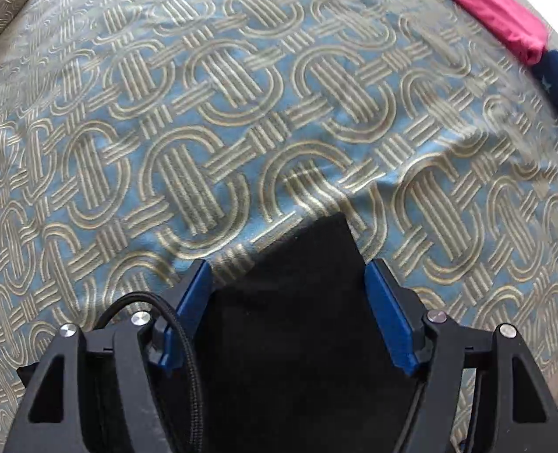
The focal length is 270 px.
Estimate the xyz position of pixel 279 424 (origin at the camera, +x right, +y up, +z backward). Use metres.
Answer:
(-0.001, -0.107, -0.115)

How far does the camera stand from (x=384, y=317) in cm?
9.4

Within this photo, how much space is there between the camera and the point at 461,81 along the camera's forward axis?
15.8cm

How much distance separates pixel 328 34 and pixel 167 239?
0.18 meters

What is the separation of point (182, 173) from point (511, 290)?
0.23 m

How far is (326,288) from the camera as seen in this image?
130 mm

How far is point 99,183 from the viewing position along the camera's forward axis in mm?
145

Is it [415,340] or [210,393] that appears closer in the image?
[415,340]

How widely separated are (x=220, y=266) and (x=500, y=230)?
0.18 metres

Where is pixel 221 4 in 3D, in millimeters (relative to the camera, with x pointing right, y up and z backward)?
(-53, 189, -168)

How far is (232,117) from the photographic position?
15.0 centimetres

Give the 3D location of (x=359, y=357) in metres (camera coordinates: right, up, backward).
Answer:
(0.040, -0.069, -0.122)

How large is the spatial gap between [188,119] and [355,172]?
10.5 cm

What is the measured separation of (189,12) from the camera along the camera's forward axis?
6.58 inches

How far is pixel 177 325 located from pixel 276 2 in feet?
0.78

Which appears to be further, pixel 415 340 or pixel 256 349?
pixel 256 349

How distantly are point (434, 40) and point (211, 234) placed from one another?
241 millimetres

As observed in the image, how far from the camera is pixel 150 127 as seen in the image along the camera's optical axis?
15.0 centimetres

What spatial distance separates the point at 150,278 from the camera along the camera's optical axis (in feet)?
0.44

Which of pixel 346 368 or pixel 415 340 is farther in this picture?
pixel 346 368

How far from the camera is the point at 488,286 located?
0.427 ft
